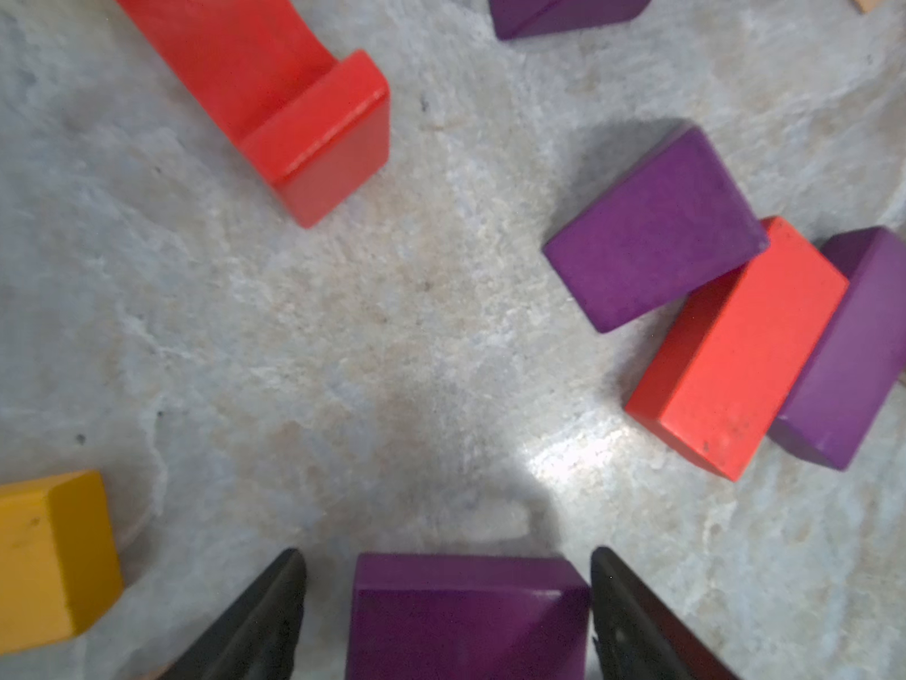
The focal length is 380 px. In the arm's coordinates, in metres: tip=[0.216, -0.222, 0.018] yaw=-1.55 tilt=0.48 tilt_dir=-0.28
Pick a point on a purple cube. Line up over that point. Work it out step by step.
Purple cube: at (448, 617)
Spot straight below the gripper: (450, 560)
Gap right in the image ≈ -0.001 m
Gap up in the image ≈ -0.008 m
Image right, in the arm's axes = (cos(yaw), sin(yaw)) = (cos(-1.55), sin(-1.55)) = (0.021, -1.000)
Image up, in the arm's axes = (-sin(yaw), cos(yaw)) = (1.000, 0.021)
Move = gap right × image right + gap up × image up = -0.001 × (0.021, -1.000) + (-0.008) × (1.000, 0.021) = (-0.008, 0.001) m
New position = tip + move = (0.216, -0.222) + (-0.008, 0.001) = (0.208, -0.221) m
Length of the move = √((-0.008)² + 0.001²) = 0.008 m
Lined up before the move (within 0.02 m)? 0.008 < 0.02, so yes
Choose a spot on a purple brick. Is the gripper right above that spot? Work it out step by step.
Purple brick: at (671, 229)
Spot straight below the gripper: (450, 560)
Gap right in the image ≈ 0.049 m
Gap up in the image ≈ 0.075 m
Image right, in the arm's axes = (cos(yaw), sin(yaw)) = (cos(-1.55), sin(-1.55)) = (0.021, -1.000)
Image up, in the arm's axes = (-sin(yaw), cos(yaw)) = (1.000, 0.021)
Move = gap right × image right + gap up × image up = 0.049 × (0.021, -1.000) + 0.075 × (1.000, 0.021) = (0.076, -0.047) m
New position = tip + move = (0.216, -0.222) + (0.076, -0.047) = (0.292, -0.269) m
Length of the move = √(0.076² + (-0.047)²) = 0.089 m
Lined up (within 0.02 m)? 0.089 ≥ 0.02, so no
